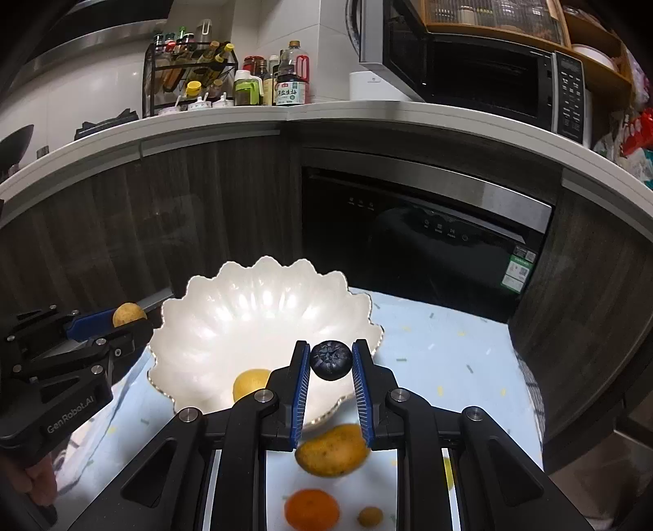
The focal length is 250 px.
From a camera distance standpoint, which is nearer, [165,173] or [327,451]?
[327,451]

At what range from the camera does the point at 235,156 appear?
1.667 feet

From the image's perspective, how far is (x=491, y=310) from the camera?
42.7 cm

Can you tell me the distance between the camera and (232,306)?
1.189ft

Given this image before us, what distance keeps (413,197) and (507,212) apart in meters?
0.191

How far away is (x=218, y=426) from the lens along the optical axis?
0.064 m

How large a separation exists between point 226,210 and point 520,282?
25.63 inches

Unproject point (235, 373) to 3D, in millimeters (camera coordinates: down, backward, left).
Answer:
(113, -285, 117)

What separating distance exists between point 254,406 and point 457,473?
0.213ft

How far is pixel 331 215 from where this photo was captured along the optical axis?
621 mm

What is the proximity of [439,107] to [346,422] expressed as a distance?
47.4cm

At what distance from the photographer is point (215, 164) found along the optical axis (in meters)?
0.480

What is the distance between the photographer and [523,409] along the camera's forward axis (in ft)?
0.732

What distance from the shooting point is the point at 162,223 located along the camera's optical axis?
44.2 cm

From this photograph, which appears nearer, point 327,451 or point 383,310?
point 327,451

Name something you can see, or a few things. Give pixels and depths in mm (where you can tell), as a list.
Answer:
- dark blueberry (331,360): 113 mm
- mango (332,450): 192 mm
- small brown fruit (370,517)

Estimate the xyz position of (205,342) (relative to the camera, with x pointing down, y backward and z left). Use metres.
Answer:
(0.083, -0.314, 0.173)

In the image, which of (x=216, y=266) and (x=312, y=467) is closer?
(x=312, y=467)
